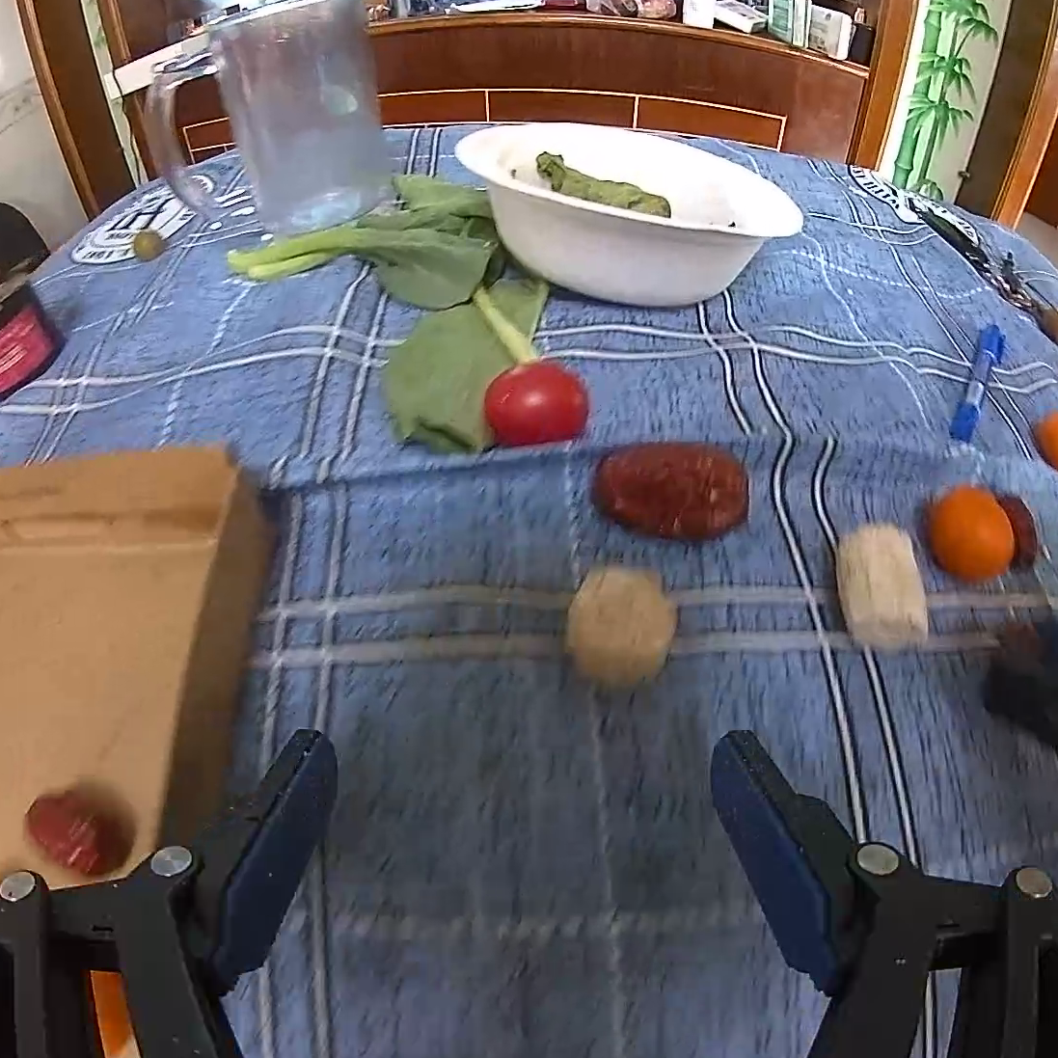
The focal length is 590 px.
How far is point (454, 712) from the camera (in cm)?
14.5
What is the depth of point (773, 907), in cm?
7.6
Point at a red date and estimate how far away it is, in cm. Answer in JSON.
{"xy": [680, 491], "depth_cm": 15.7}
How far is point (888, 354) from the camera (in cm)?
22.4
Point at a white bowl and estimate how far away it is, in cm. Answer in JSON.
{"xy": [600, 252], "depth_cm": 19.8}
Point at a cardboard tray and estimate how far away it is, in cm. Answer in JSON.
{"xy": [47, 626], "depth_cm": 15.5}
